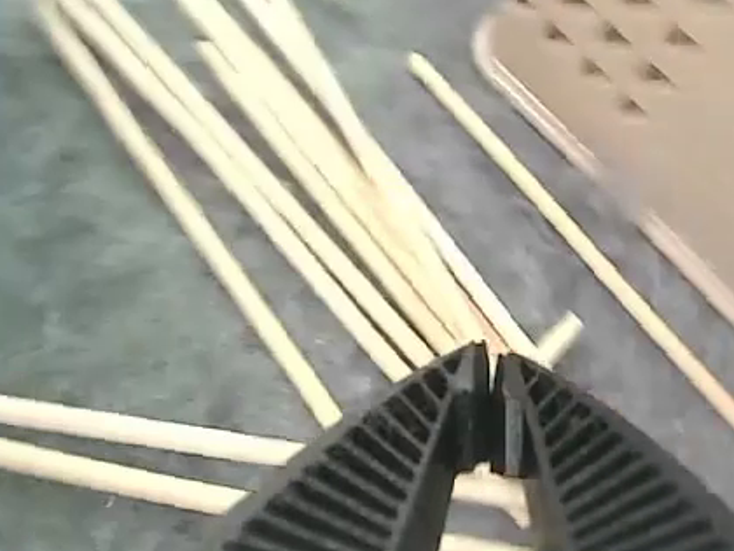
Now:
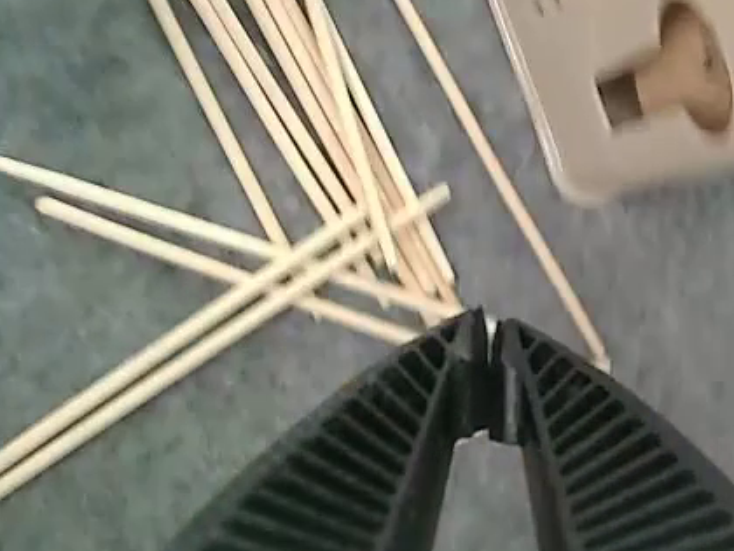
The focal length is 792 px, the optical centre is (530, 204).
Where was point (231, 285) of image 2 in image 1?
hidden
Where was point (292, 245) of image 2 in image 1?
hidden
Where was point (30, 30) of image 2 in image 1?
out of view
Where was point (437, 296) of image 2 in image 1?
hidden
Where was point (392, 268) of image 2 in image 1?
hidden
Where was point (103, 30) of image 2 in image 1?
[59, 188]
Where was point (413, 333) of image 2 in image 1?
hidden
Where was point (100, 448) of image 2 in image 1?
out of view
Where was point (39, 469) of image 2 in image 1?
out of view
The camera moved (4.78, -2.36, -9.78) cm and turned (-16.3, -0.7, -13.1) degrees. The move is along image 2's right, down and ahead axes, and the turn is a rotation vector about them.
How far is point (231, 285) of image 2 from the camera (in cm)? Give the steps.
In image 1: hidden, so can't triangulate
Estimated depth: about 29.4 cm
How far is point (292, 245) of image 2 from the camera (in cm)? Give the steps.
In image 1: hidden, so can't triangulate
Estimated depth: about 30.4 cm
